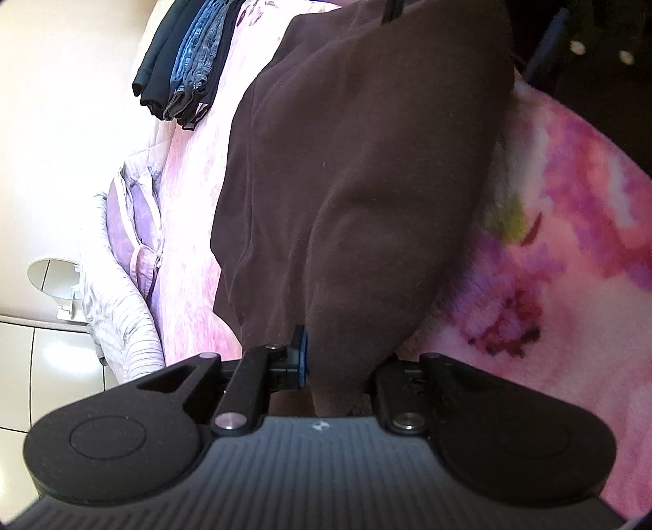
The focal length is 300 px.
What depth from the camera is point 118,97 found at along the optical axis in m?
0.85

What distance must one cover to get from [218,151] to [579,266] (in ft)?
1.65

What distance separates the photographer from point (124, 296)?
0.73 metres

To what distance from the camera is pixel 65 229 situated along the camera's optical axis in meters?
1.08

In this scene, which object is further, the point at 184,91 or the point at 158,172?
the point at 158,172

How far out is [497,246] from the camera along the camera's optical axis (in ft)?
0.36

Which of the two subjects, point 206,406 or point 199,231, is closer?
point 206,406

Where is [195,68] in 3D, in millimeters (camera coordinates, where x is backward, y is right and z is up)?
(-518, -273, 426)

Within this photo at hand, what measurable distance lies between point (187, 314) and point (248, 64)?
0.47 m

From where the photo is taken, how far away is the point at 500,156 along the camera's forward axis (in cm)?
11.0

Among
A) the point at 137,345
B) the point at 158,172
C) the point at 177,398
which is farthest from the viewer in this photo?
the point at 158,172

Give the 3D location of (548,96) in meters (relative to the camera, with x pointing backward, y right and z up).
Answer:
(-0.088, 0.098, 0.073)

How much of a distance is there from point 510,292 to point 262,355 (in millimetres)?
98

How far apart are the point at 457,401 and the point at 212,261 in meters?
0.40

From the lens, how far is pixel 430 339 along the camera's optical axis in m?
0.14

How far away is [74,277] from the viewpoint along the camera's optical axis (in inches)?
52.71

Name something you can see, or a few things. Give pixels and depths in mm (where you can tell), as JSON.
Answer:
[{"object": "pink flowered blanket", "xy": [562, 261], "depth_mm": 87}, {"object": "dark brown garment", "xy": [350, 171]}, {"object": "lilac pillow", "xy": [138, 228], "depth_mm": 832}]

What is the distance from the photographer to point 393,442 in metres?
0.06
